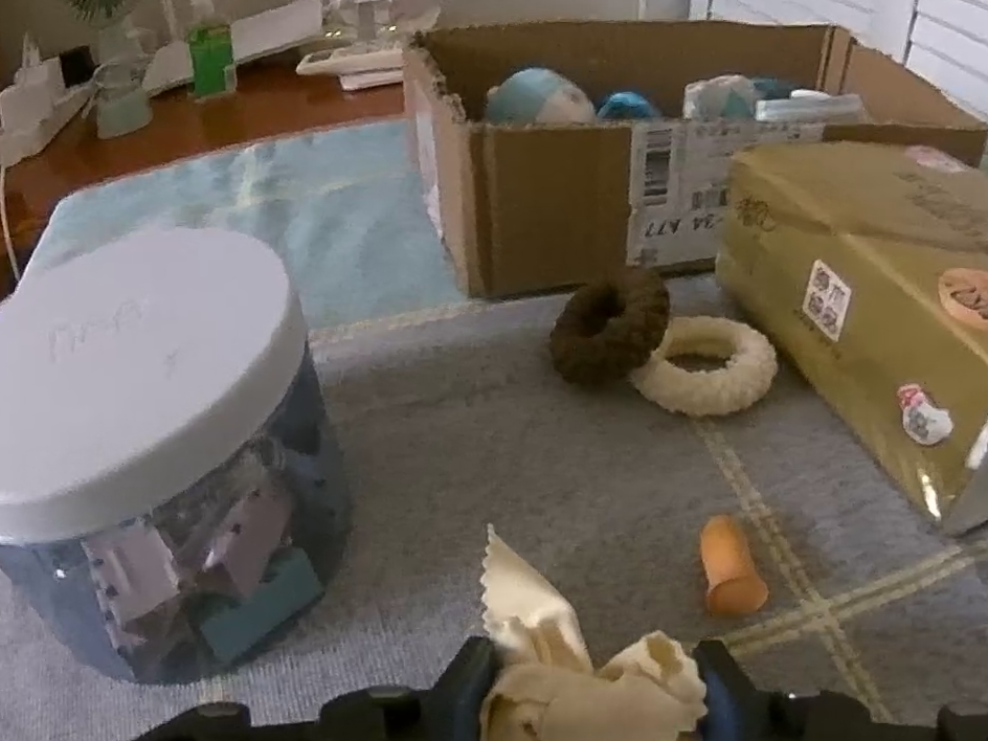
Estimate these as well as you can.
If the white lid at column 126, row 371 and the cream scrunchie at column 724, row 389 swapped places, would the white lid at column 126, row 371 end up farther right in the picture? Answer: yes
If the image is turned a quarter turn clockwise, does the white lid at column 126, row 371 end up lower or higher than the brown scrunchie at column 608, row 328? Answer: higher
